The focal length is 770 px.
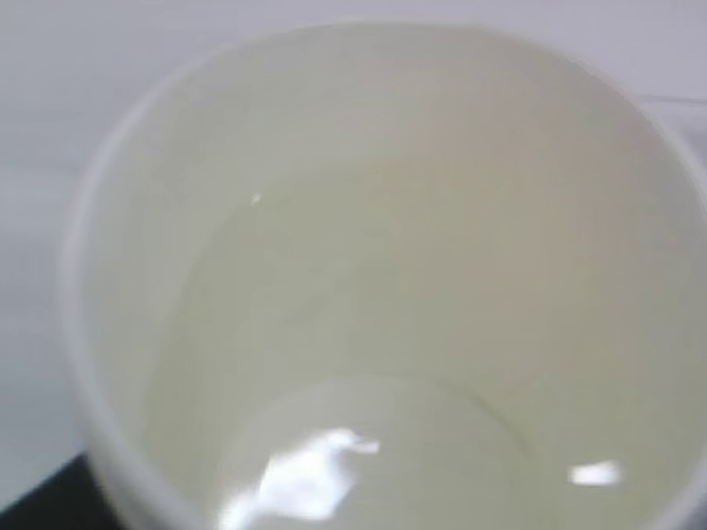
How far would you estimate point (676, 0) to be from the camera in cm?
49.8

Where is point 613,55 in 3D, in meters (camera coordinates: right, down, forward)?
(0.148, -0.119, 0.431)

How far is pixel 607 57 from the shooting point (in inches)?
16.89

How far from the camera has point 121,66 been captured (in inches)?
17.02

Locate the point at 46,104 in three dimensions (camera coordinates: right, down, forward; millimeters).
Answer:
(-158, -83, 397)

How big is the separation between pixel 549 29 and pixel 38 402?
36.3 centimetres

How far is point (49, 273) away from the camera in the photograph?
0.946ft

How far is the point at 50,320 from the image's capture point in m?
0.27

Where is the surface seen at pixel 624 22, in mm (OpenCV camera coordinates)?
(168, -150, 468)

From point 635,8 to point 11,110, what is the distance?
1.240 feet

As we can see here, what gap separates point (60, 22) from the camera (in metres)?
0.49

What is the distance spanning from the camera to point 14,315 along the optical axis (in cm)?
27.0

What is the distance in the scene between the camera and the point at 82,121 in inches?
14.99

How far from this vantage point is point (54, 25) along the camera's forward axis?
0.48 m

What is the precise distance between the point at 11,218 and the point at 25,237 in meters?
0.02
